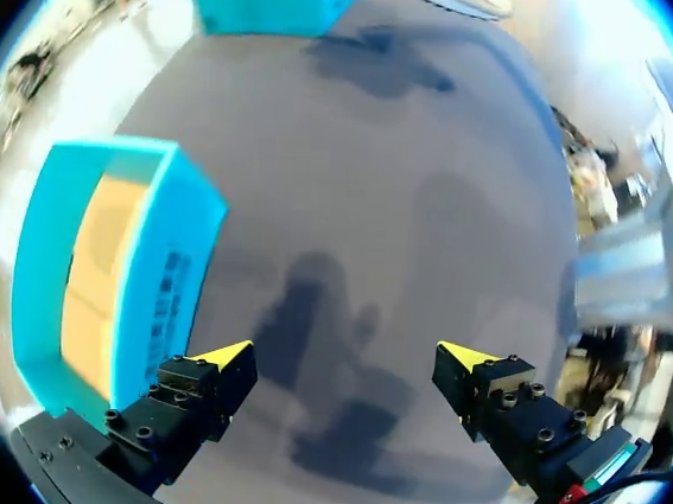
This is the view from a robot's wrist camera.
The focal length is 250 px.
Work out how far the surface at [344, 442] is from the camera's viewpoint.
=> 25.7 cm
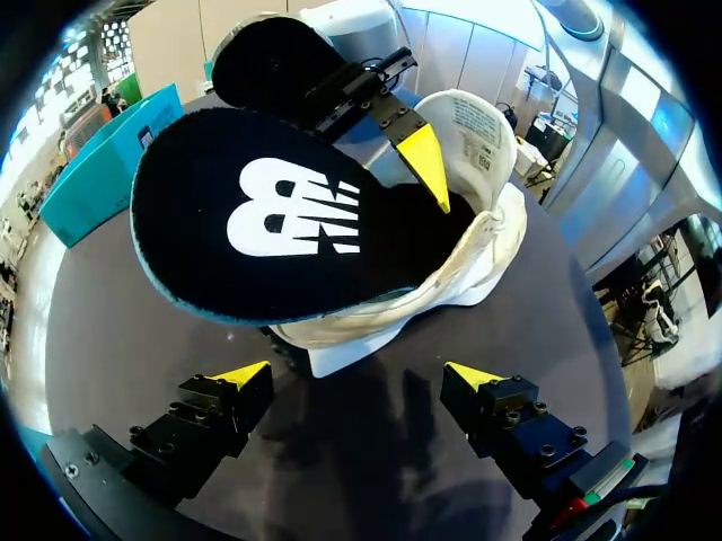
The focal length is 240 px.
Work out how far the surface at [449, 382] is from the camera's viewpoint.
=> 9.9 cm
